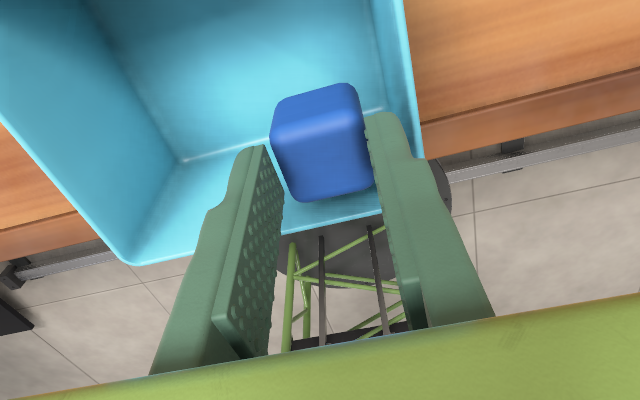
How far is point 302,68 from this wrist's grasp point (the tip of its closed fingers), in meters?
0.08

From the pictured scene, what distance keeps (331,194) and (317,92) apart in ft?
0.13

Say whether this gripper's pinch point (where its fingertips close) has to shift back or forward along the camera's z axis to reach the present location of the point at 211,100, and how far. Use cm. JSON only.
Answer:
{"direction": "forward", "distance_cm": 7.5}

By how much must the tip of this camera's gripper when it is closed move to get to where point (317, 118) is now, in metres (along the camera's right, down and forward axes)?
(-0.001, -0.005, -0.015)

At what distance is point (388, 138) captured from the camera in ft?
0.36

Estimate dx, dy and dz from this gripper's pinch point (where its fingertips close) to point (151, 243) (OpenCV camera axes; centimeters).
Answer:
(-8.1, 4.4, 4.0)

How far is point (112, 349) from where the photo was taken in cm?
169.1

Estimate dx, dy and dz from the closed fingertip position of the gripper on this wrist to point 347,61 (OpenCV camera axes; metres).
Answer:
(0.014, -0.052, 0.062)

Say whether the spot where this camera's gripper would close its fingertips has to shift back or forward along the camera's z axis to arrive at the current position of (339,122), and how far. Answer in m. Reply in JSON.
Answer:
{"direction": "back", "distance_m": 0.018}

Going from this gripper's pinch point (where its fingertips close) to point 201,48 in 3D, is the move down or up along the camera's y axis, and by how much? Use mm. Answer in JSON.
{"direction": "up", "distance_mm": 57}

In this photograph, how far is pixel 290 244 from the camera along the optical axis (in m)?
0.95

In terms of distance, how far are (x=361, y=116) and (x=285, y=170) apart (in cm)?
3.3

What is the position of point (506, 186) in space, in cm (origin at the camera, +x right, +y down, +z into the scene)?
(57.0, -4.1, 117.4)

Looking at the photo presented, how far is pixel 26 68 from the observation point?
5.72 inches

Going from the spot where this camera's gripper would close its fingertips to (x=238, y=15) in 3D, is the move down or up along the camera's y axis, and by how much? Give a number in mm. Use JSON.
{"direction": "up", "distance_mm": 70}

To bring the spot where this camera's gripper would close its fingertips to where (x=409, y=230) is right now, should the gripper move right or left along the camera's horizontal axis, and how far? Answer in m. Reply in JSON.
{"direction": "right", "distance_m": 0.018}

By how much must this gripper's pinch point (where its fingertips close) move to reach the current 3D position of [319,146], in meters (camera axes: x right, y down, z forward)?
(-0.001, 0.004, -0.013)

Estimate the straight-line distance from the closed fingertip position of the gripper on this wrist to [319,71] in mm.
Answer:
81

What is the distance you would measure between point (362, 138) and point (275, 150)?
0.03 metres

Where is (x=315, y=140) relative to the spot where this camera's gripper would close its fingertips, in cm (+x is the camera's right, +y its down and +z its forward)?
(-0.2, 0.3, -1.5)
